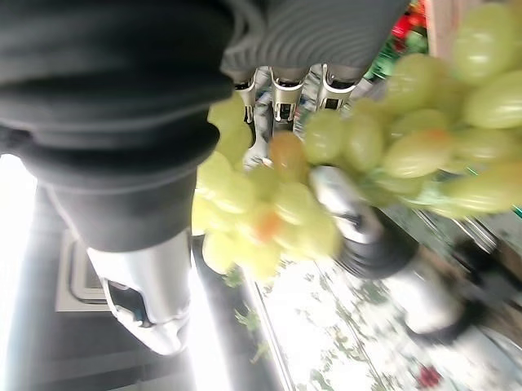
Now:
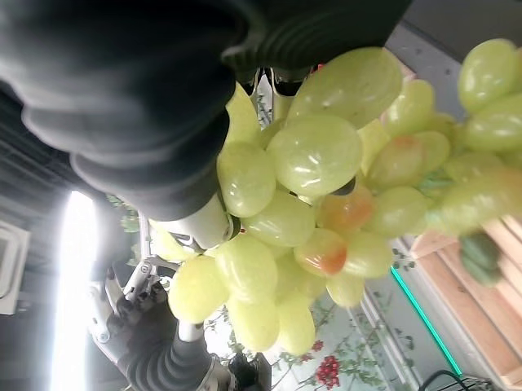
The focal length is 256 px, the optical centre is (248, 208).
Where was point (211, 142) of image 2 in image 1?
on the gripper
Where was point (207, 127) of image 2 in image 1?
on the gripper
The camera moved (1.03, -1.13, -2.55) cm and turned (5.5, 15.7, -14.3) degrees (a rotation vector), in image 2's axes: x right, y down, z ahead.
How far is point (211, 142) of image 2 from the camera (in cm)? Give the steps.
In image 1: it moves with the camera, so can't triangulate
Estimated depth ≈ 7.2 cm
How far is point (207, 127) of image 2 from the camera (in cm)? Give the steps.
In image 1: it moves with the camera, so can't triangulate
Estimated depth ≈ 6.9 cm
